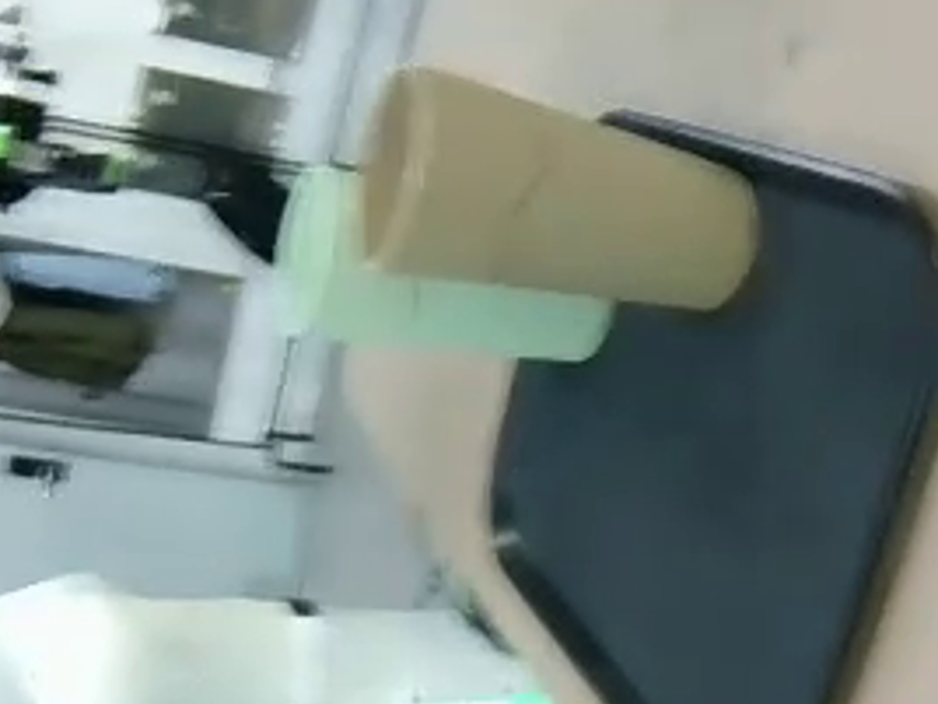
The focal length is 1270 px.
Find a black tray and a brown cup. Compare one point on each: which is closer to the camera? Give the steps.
Black tray: at (698, 481), depth ~ 55.4 cm
Brown cup: at (502, 190), depth ~ 47.6 cm
Compare the depths: 47.6 < 55.4
Closer to the camera: brown cup
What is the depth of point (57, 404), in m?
4.067
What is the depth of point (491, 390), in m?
0.791
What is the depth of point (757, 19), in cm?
55.9
